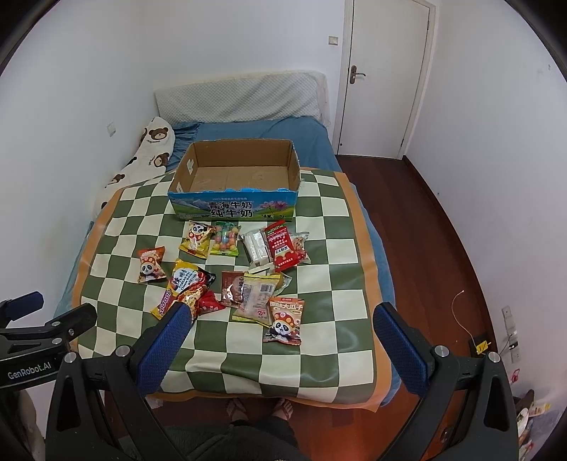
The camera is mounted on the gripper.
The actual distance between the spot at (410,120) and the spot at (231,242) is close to two hundred twenty-five centimetres.
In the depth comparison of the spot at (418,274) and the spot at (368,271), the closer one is the spot at (368,271).
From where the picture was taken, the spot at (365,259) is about fifty-eight centimetres away.
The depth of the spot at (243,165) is seventy-three centimetres.
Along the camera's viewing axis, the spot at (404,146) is two hundred two centimetres out.
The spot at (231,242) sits fifty-nine centimetres from the camera.
